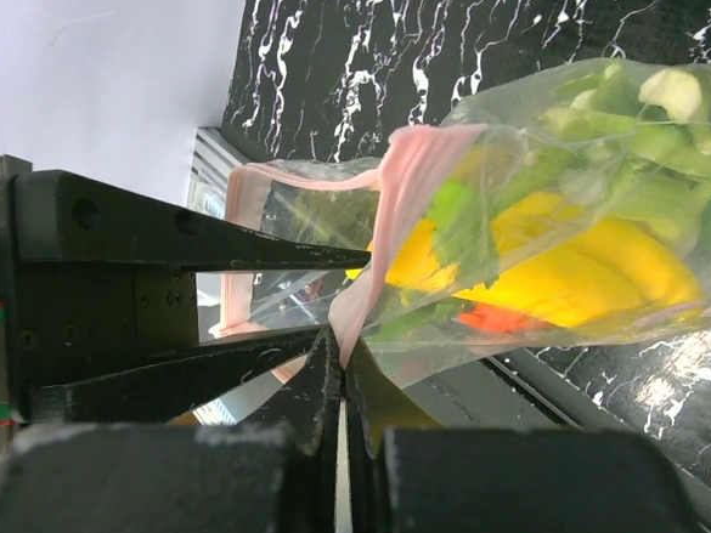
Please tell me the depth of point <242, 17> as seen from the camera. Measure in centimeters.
around 65.8 cm
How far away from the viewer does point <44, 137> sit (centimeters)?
around 63.6 cm
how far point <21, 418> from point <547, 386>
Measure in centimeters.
around 44.3 cm
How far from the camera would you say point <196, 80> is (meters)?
around 0.740 m
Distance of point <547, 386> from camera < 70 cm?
yep
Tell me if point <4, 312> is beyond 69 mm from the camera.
yep
